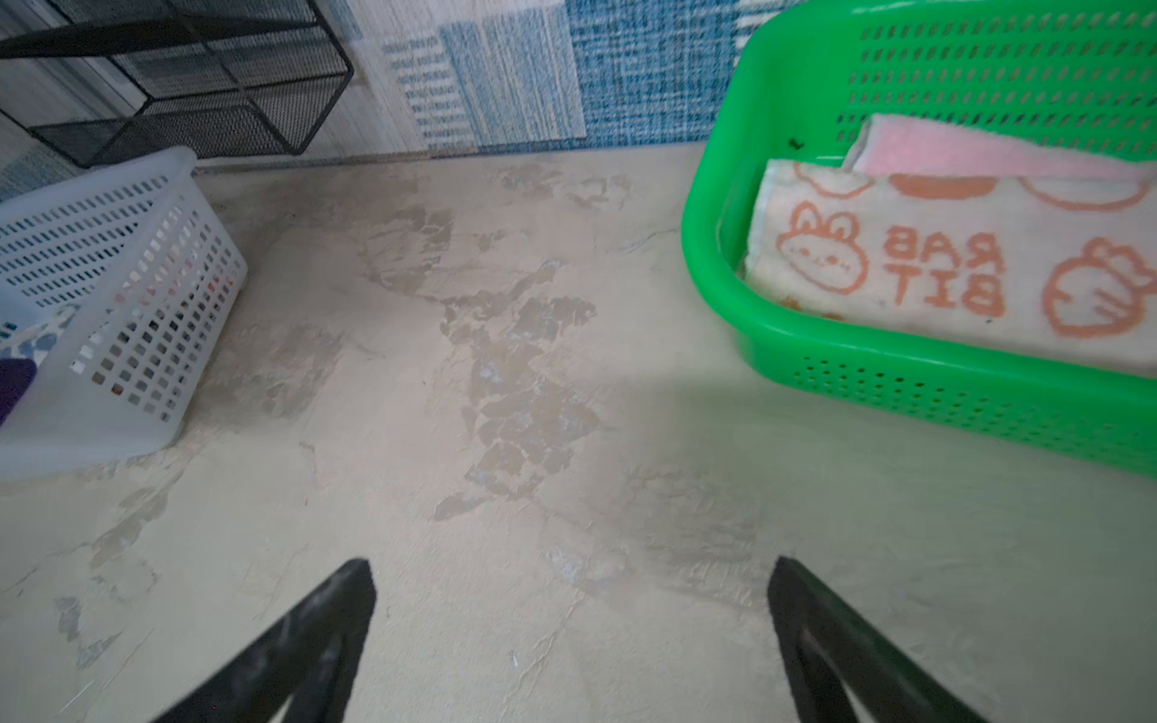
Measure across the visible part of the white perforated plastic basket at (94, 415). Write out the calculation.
Actual size: about 24.9 cm
Opposite edges: (123, 163), (123, 457)
Size in the image = 457 - 163 = 294 px
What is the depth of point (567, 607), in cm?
21.3
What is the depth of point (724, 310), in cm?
17.1
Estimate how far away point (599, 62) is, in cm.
37.7
